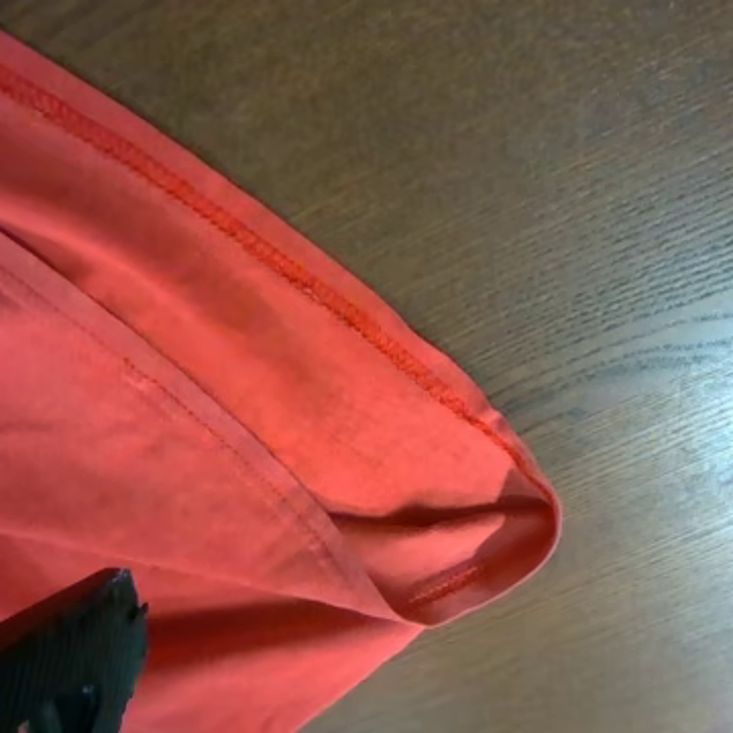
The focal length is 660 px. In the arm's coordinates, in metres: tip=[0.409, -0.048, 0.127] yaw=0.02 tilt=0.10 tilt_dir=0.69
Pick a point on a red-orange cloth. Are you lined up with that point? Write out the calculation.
Red-orange cloth: pixel (119, 387)
Where the gripper would land: (420, 325)
Gap right in the image: about -0.100 m
Gap up in the image: about -0.021 m
Image right, in the arm's axes = (cos(yaw), sin(yaw)) = (cos(0.02), sin(0.02)) = (1.000, 0.020)
Image up, in the arm's axes = (-sin(yaw), cos(yaw)) = (-0.020, 1.000)
Move = gap right * image right + gap up * image up = -0.100 * (1.000, 0.020) + (-0.021) * (-0.020, 1.000) = (-0.100, -0.023) m
Target = tip + move = (0.409, -0.048) + (-0.100, -0.023) = (0.309, -0.071) m
Distance to move = sqrt((-0.100)^2 + (-0.023)^2) = 0.103 m
Lined up (within 0.02 m)? 0.103 >= 0.02, so no
